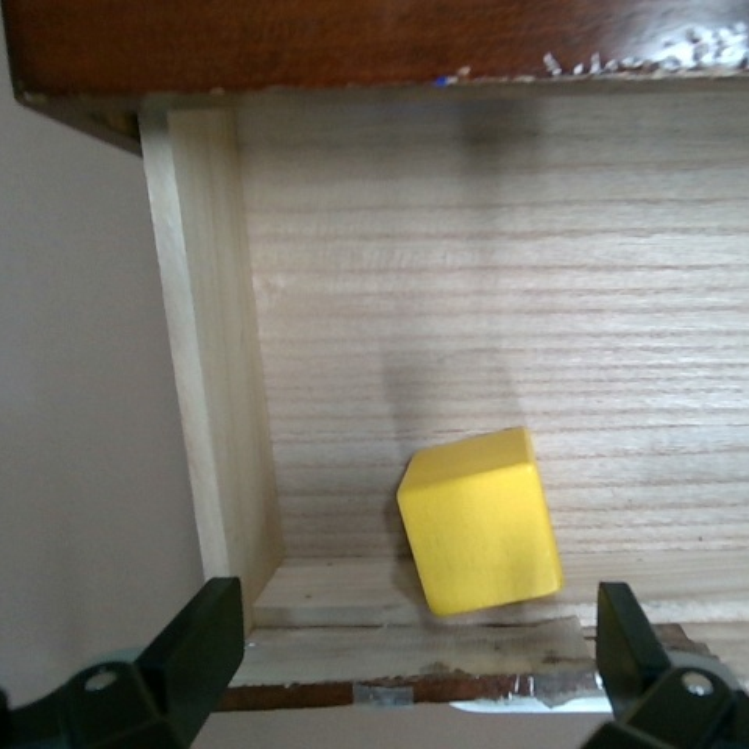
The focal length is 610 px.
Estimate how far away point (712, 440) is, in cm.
24.4
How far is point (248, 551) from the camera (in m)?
0.228
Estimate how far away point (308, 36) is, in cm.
14.5
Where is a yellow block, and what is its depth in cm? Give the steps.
Location: (473, 511)
Edges: (409, 540), (547, 507)
Apparent size = √((547 − 409)² + (540 − 507)²) = 142 px
Real size ≈ 4.9 cm
Depth = focal length × real size ÷ apparent size = 610 × 4.9 ÷ 142 = 21.0 cm
